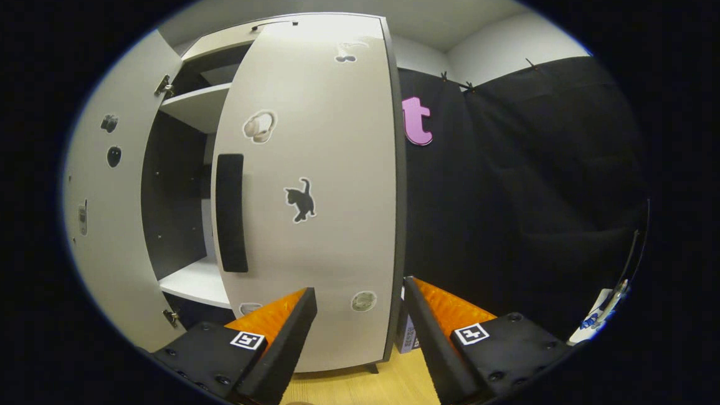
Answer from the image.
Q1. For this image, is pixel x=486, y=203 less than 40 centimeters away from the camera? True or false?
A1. False.

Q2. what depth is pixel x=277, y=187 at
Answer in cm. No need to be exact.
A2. The depth is 23 centimeters.

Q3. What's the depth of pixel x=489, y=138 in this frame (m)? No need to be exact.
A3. I'd say 0.80 meters.

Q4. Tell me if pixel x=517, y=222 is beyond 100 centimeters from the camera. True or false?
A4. False.

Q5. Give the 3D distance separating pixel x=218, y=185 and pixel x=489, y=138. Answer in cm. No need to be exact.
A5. Somewhere around 108 centimeters.

